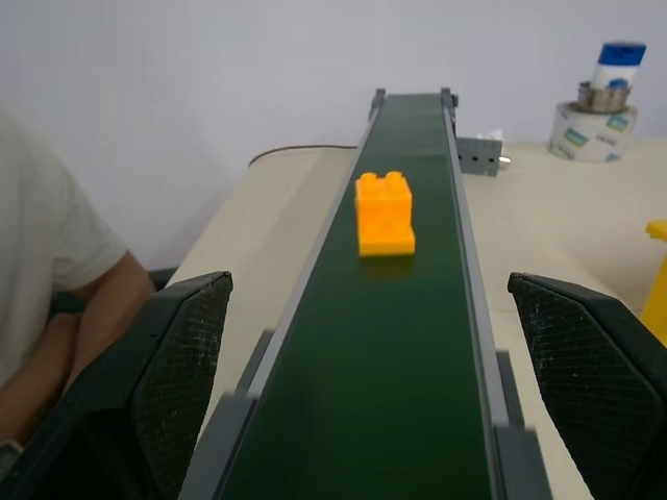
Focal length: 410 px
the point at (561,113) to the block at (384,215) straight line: 45.2 cm
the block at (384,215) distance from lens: 21.5 cm
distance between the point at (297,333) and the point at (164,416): 10.7 cm
